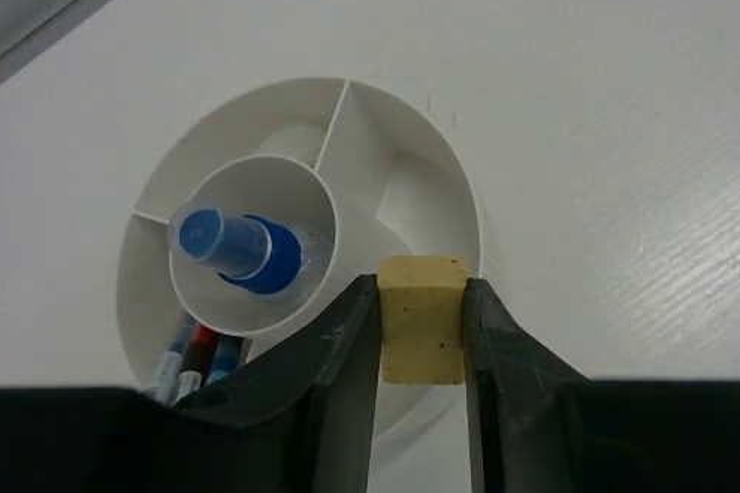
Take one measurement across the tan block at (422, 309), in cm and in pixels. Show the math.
Actual span ~ 3.1 cm
Edges: (422, 256), (422, 384)
Apparent span = 384 - 256 = 128 px
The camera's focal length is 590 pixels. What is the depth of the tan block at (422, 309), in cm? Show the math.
Distance from the camera = focal length * actual span / apparent span = 590 * 3.1 / 128 = 14.3 cm
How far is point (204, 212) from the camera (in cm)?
14.9
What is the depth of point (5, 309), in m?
0.346
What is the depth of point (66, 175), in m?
0.361
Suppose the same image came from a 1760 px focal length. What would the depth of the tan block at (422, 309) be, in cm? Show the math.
Distance from the camera = focal length * actual span / apparent span = 1760 * 3.1 / 128 = 42.6 cm
